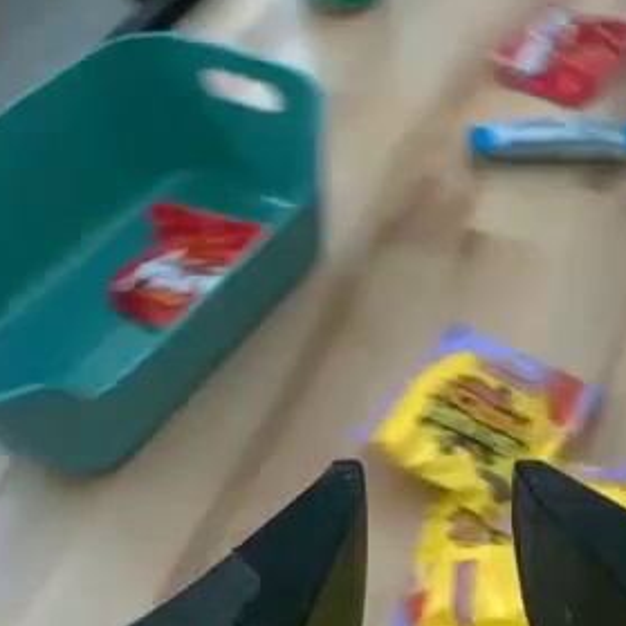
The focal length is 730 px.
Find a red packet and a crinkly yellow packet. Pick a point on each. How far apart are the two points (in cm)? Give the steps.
Red packet: pixel (559, 61), depth: about 43.5 cm
Crinkly yellow packet: pixel (490, 411), depth: about 27.6 cm
Difference in the image plane: about 21.1 cm
Depth difference = 43.5 - 27.6 = 15.9 cm
Straight-line distance = sqrt(difference in the image plane^2 + depth difference^2) = sqrt(21.1^2 + 15.9^2) = 26.4 cm
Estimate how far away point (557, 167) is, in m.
0.38
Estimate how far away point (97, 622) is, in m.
0.27
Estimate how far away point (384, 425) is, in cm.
27.6
